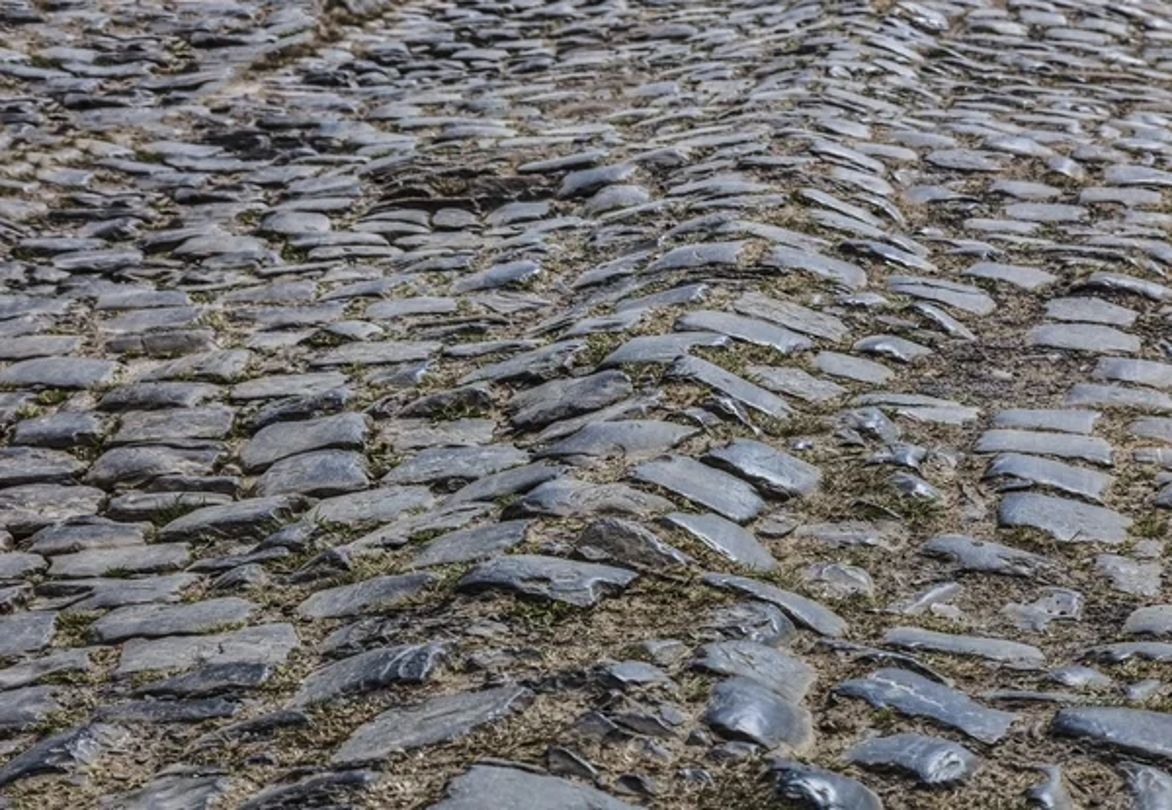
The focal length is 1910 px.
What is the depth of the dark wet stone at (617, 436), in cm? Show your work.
Endpoints: (553, 442), (697, 432)
Physical span ≈ 27.4 cm
Span in pixels = √((697 - 553)² + (442 - 432)²) = 144 px
Distance = focal length · physical span / span in pixels = 1910 · 27.4 / 144 = 363.4 cm
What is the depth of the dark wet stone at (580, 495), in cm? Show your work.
Endpoints: (511, 504), (673, 504)
Physical span ≈ 28.2 cm
Span in pixels = 673 - 511 = 162 px
Distance = focal length · physical span / span in pixels = 1910 · 28.2 / 162 = 332.5 cm
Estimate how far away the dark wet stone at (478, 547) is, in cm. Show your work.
Endpoints: (413, 559), (526, 532)
Physical span ≈ 19.7 cm
Span in pixels = √((526 - 413)² + (559 - 532)²) = 116 px
Distance = focal length · physical span / span in pixels = 1910 · 19.7 / 116 = 324.4 cm
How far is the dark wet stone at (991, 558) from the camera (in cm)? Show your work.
Endpoints: (927, 541), (1046, 567)
Physical span ≈ 21.0 cm
Span in pixels = √((1046 - 927)² + (567 - 541)²) = 122 px
Distance = focal length · physical span / span in pixels = 1910 · 21.0 / 122 = 328.8 cm
